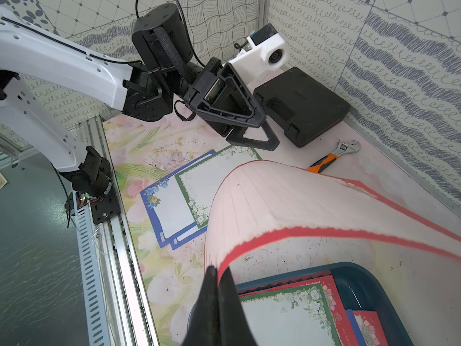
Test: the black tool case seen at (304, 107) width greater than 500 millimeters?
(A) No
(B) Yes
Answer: A
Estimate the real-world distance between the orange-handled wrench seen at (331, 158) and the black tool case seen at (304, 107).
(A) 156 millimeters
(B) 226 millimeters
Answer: A
